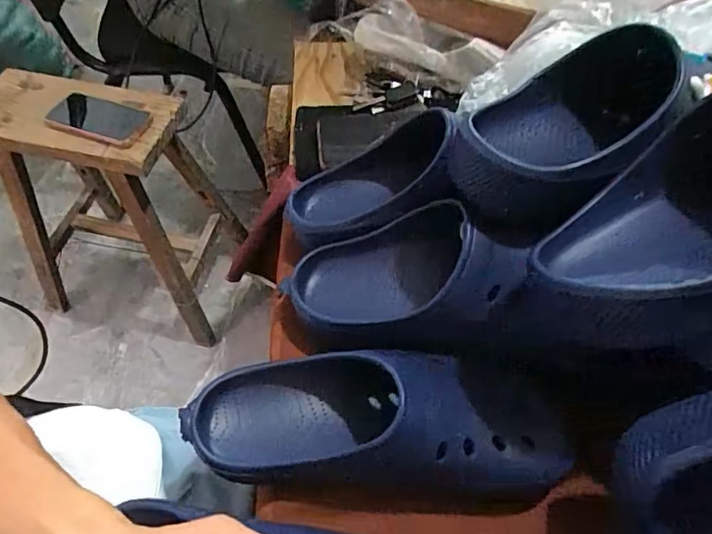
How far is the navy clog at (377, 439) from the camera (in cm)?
35.8
